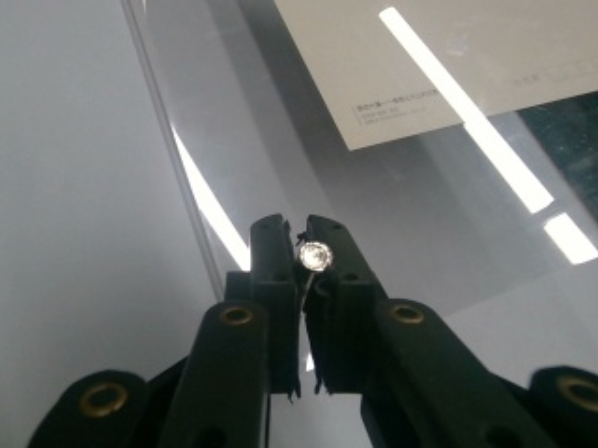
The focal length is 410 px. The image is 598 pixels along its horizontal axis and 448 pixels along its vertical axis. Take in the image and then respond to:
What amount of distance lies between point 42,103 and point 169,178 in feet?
0.155

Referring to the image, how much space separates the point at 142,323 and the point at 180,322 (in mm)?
11

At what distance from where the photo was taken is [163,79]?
0.534ft

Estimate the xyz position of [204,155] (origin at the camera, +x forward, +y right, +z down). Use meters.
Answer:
(0.157, -0.037, -0.027)

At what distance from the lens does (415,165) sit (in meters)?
0.251

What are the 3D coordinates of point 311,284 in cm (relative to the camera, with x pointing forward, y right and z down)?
(8.4, 0.2, 1.3)

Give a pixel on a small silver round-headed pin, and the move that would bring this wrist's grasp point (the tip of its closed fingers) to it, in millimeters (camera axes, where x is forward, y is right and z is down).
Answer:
(313, 254), offset (-27, 5, 0)

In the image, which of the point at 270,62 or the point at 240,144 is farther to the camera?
the point at 270,62

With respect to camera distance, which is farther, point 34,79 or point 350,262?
point 34,79

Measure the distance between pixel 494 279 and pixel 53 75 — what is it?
0.240 meters

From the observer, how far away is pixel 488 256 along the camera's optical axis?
25.2cm

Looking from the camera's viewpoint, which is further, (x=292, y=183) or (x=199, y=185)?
(x=292, y=183)

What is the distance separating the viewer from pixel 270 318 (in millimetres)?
76

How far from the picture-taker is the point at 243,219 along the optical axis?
0.155m

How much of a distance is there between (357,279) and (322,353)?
17mm

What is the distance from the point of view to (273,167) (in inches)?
7.03

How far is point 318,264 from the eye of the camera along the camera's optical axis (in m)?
0.085

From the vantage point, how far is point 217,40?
7.76 inches
